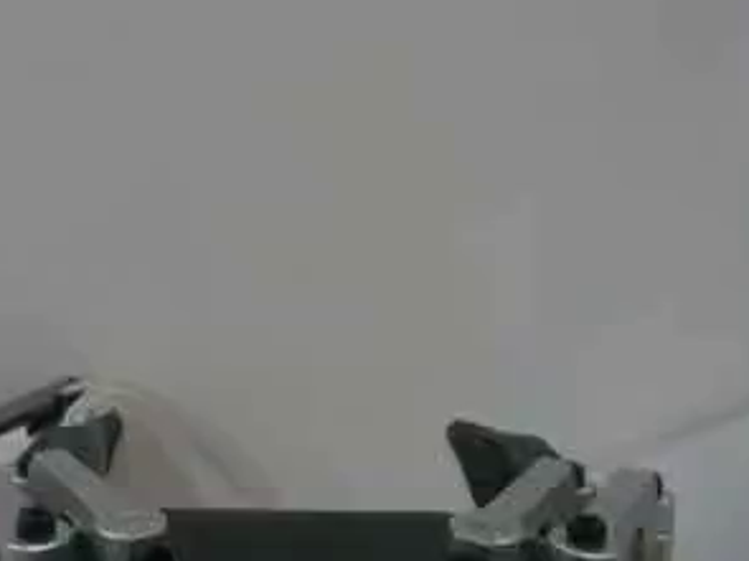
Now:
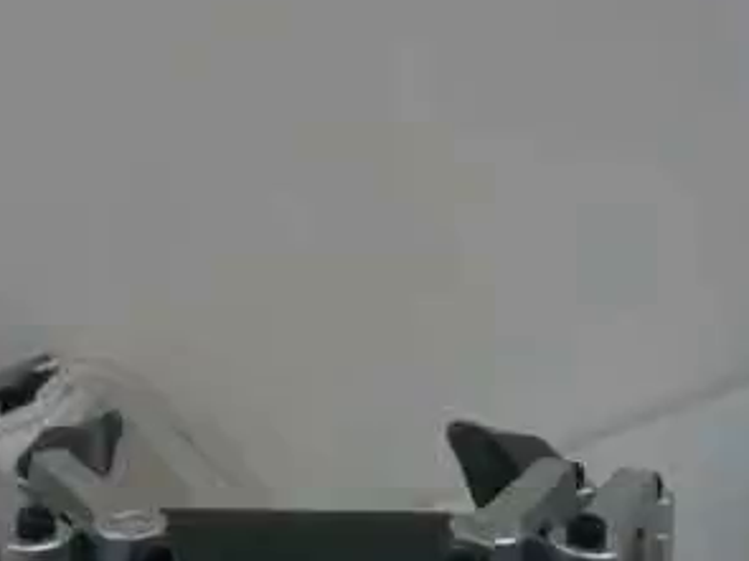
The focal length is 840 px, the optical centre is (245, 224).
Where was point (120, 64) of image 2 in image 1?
[145, 94]
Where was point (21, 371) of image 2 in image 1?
[48, 394]
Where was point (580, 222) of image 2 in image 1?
[596, 245]
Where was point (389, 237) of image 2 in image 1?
[408, 260]
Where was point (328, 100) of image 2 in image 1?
[348, 127]
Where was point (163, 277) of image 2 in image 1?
[187, 301]
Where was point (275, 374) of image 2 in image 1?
[297, 395]
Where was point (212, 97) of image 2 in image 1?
[234, 125]
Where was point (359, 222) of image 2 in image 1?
[378, 246]
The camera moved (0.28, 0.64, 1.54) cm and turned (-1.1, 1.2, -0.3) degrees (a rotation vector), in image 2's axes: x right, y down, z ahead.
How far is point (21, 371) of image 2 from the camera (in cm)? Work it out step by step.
Same point in image 1: (48, 394)
Lens distortion: small
Corrected for the turn = (48, 394) rotated by (1.1, -1.2, 0.3) degrees = (29, 377)
Shift in x = 29 - 21 = 8 px, too small to triangulate
Depth by eye ≈ 69.4 cm
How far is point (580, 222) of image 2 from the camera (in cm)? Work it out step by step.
Same point in image 1: (596, 245)
Lens distortion: small
Corrected for the turn = (596, 245) rotated by (1.1, -1.2, 0.3) degrees = (575, 231)
Shift in y = 231 - 222 = 9 px, too small to triangulate
Depth by eye ≈ 62.2 cm
